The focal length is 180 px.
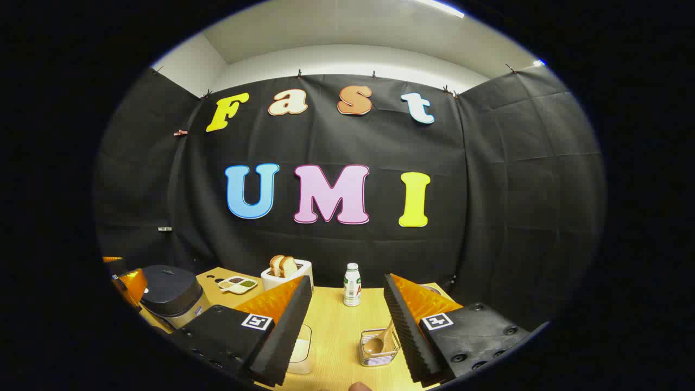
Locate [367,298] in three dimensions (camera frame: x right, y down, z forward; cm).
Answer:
(8.8, 47.7, 62.0)

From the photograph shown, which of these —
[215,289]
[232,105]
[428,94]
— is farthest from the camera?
[428,94]

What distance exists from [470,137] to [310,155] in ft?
3.49

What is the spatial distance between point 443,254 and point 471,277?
0.27 metres

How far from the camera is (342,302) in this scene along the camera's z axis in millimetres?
588

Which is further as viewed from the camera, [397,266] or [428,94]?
[428,94]

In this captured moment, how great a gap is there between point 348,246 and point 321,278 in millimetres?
257

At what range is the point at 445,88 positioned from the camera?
0.97m

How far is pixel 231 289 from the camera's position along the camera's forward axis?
51.4cm

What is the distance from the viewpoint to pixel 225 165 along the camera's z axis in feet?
2.67

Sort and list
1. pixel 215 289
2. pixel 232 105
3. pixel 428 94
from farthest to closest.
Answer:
pixel 428 94, pixel 232 105, pixel 215 289

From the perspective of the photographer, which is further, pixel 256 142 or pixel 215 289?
pixel 256 142

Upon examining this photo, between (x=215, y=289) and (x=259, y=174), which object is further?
(x=259, y=174)

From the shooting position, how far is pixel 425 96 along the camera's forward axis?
0.95 meters

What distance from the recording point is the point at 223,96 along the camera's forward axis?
0.83 meters

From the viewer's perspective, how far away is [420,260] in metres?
0.86

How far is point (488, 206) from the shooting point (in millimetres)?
758

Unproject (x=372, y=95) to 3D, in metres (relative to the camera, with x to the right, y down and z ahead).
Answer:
(0.165, -0.759, 0.923)

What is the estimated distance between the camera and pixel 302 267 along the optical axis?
0.60m

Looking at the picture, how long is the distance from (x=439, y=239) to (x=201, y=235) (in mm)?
1414

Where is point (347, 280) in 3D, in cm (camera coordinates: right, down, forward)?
(0.3, 33.1, 56.5)

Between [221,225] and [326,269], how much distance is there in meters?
0.65

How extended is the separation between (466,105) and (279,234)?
159.6 cm
